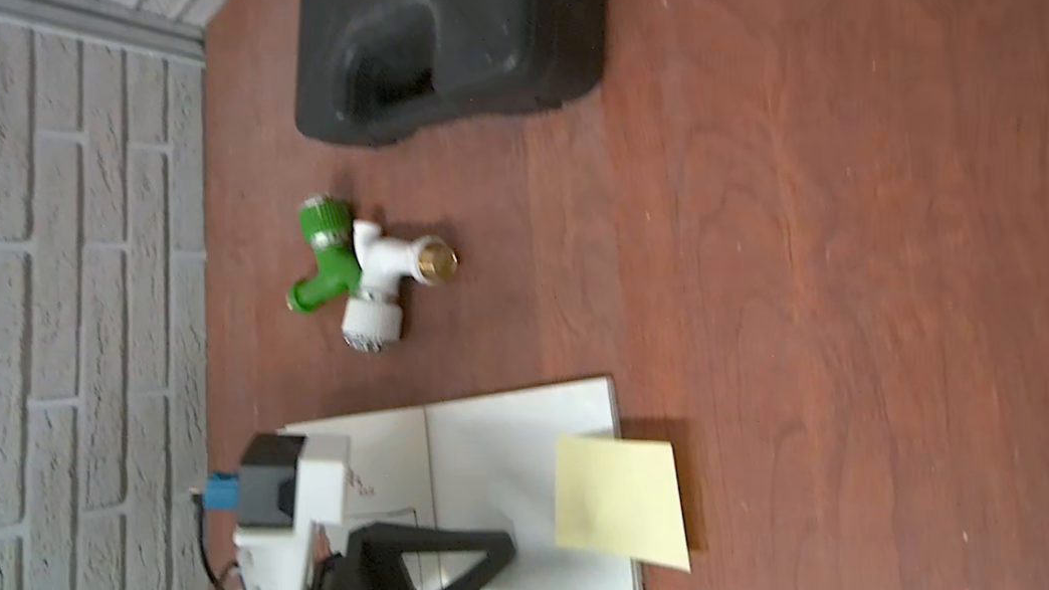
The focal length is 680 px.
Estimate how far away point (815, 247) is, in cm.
27.3
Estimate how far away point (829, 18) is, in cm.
27.0
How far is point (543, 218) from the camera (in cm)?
38.6
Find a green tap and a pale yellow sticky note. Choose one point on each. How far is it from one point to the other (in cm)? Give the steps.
Green tap: at (326, 215), depth: about 51.5 cm
Pale yellow sticky note: at (621, 513), depth: about 33.7 cm
Offset in the image plane: about 24.8 cm
Depth offset = 51.5 - 33.7 = 17.8 cm
Distance = sqrt(offset in the image plane^2 + depth offset^2) = sqrt(24.8^2 + 17.8^2) = 30.5 cm
